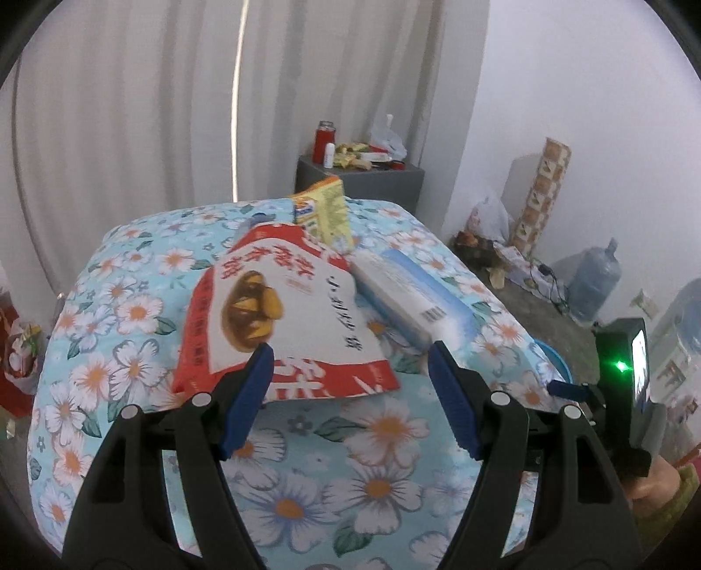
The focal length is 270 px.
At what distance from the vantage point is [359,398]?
0.660 feet

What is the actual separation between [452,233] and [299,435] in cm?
147.9

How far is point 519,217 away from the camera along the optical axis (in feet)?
4.35

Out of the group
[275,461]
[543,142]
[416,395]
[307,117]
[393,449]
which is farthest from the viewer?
[543,142]

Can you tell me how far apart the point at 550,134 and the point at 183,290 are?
6.137 ft

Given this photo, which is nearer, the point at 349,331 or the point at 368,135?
the point at 349,331

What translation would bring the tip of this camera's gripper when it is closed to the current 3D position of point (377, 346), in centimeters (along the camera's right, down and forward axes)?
(2.3, 2.6, 10.9)

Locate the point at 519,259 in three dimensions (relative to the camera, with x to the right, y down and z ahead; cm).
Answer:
(90.7, -10.9, 126.4)

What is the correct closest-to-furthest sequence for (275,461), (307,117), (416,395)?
(275,461)
(416,395)
(307,117)

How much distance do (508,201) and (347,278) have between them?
5.504ft

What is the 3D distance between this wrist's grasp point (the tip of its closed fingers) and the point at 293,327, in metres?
0.06

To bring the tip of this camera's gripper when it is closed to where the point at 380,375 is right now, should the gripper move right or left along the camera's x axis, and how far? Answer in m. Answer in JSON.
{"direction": "right", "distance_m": 0.022}

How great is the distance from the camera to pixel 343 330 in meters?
0.22

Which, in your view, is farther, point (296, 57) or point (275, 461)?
point (296, 57)

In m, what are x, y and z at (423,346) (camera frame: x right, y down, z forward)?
(0.064, 0.061, 0.233)

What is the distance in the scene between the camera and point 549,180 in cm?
107.3

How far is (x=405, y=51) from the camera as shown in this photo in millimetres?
1016

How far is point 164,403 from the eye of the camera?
0.16 m

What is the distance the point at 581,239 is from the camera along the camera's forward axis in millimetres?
1122

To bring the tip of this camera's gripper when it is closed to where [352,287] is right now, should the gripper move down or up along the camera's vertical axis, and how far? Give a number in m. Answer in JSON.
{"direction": "up", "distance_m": 0.026}

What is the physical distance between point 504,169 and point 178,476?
1838 mm

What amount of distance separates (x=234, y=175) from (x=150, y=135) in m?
0.42

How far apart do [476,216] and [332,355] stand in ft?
4.83

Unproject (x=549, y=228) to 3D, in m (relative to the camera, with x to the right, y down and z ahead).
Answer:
(1.189, -0.309, 1.289)

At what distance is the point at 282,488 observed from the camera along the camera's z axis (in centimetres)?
13.4

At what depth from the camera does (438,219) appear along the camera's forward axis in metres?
1.39
